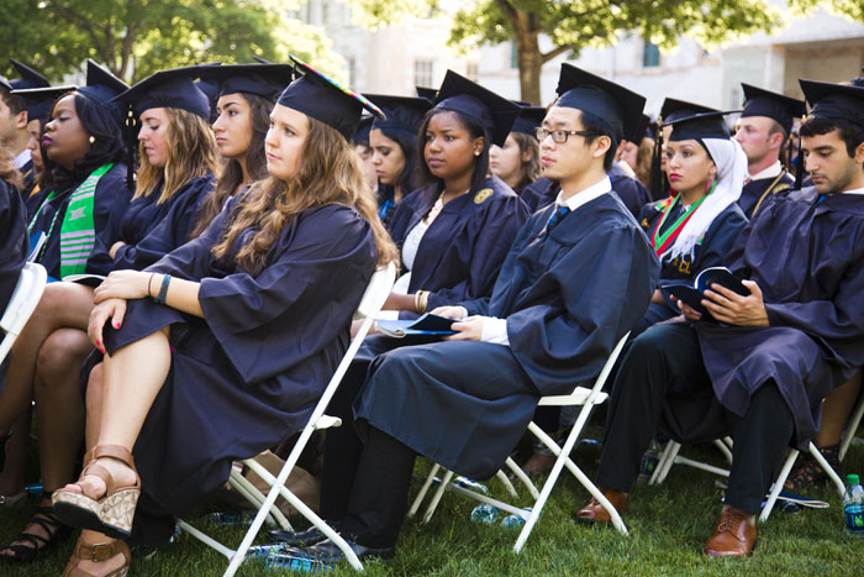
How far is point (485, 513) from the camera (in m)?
3.998
